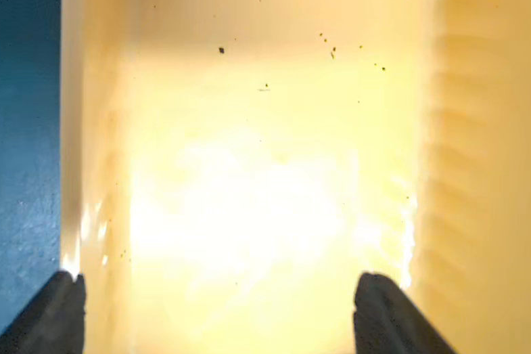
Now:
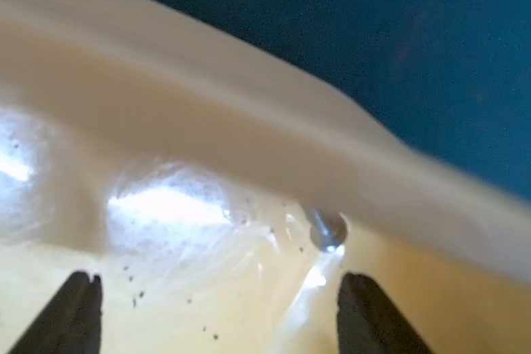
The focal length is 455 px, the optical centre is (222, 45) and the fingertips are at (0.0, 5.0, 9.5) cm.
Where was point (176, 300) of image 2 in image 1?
[353, 47]
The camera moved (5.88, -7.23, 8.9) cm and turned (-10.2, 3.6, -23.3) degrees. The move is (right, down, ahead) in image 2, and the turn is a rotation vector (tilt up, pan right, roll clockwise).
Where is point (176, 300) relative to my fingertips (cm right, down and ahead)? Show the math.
Match in image 1: (353, 47)
Lens distortion: small
Without the rotation = (353, 47) rotated by (10.2, -3.6, 23.3) degrees = (329, 14)
Parallax in y = 14 - 300 = -286 px
Pixels from centre = 14 - 45 = -31 px
Depth = (focal length · move down - pixels from centre · move ahead) / parallax = (455 · (-7.23) - (-31) · 8.9) / (-286) = (-3289.65 - (-275.9)) / (-286) = -3013.75 / (-286) = 10.5 cm
Right of the camera ≈ -1.1 cm
Down from the camera ≈ 5.5 cm
From the fingertips = (right, down, depth) - fingertips = (-1.1, 5.5, 10.5) - (0.0, 5.0, 9.5) = (-1.1, 0.5, 1.0) cm
Between the fingers? maybe
